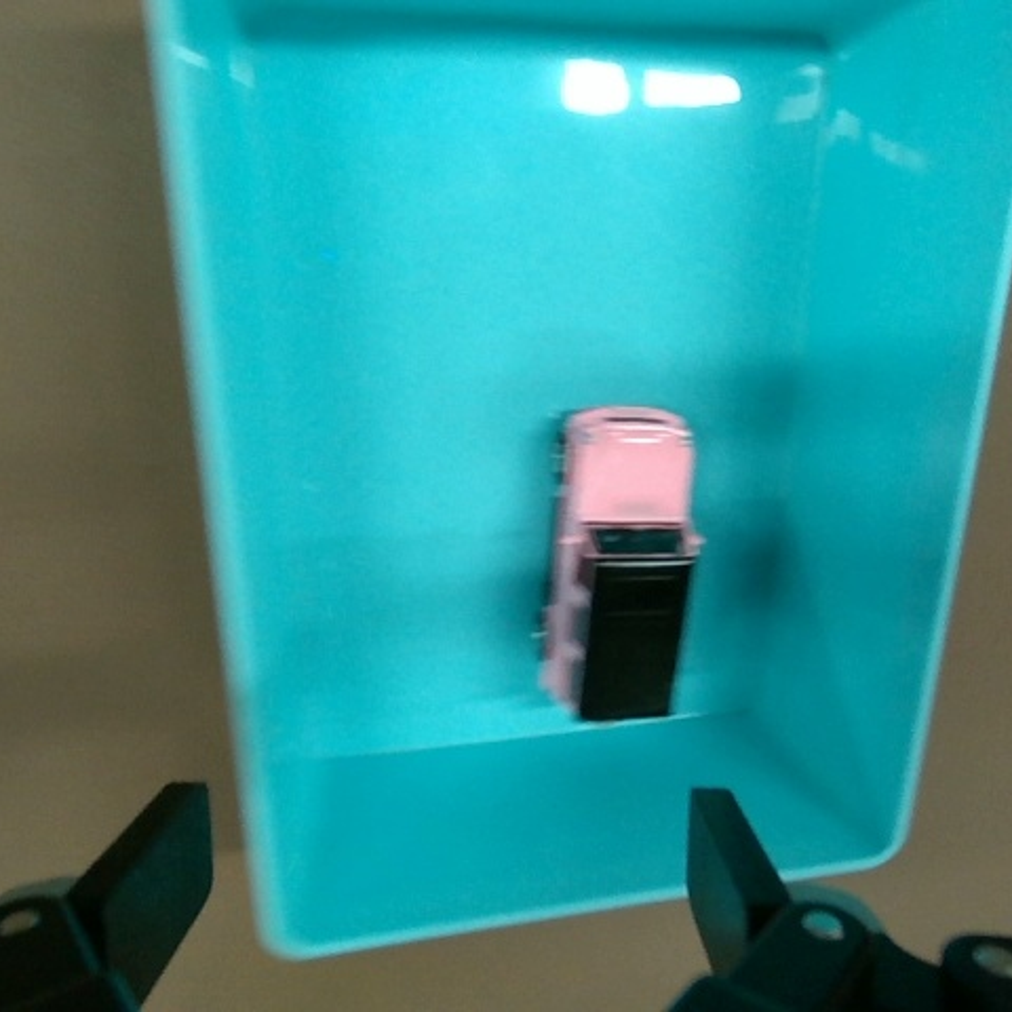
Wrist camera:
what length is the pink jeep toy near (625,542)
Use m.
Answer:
0.127 metres
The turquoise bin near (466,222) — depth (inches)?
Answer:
12.1 inches
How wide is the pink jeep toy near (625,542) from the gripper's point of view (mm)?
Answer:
56 millimetres
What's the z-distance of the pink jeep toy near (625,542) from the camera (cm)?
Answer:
31.8 centimetres
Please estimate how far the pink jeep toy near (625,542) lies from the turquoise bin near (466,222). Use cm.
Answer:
13.6 centimetres
